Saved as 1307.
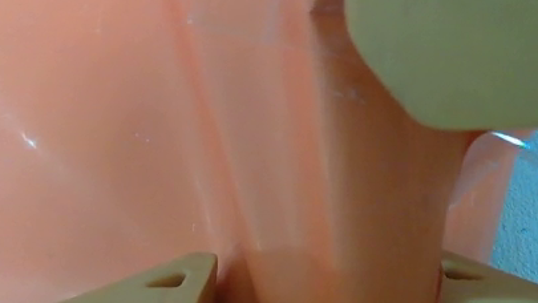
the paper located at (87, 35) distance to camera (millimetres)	121
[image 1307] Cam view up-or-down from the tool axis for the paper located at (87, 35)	up
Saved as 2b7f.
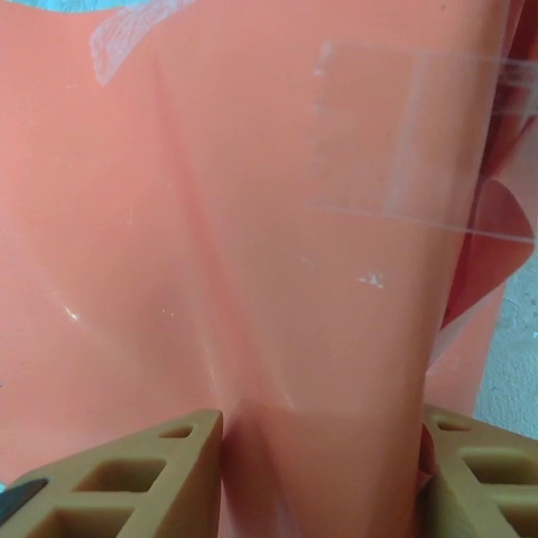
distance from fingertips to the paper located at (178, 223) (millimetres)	59
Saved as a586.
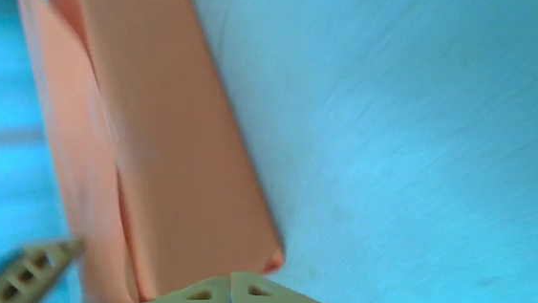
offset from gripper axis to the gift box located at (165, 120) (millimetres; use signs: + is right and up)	[-35, +9]
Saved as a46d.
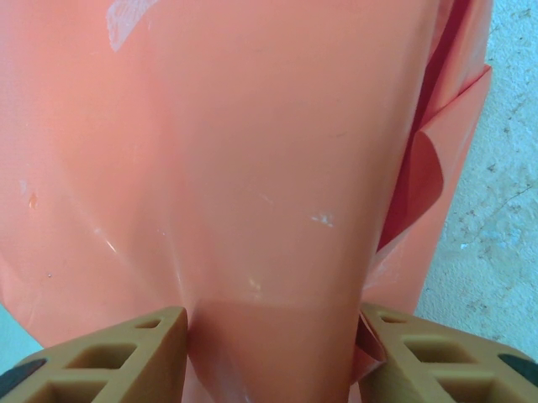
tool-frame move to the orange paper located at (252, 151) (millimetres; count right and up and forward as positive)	[-5, +48, +8]
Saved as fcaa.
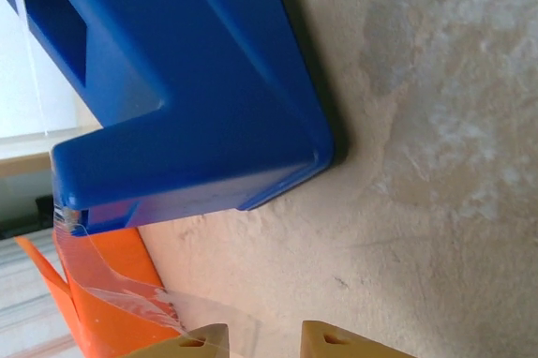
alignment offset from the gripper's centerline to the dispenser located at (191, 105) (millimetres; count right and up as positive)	[-18, +58]
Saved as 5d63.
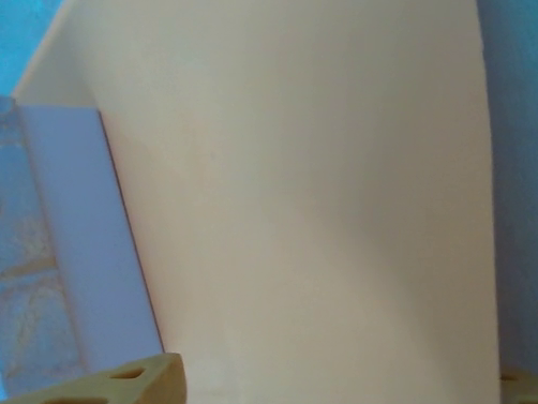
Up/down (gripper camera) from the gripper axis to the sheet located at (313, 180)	up
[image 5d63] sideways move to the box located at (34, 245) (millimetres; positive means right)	-124
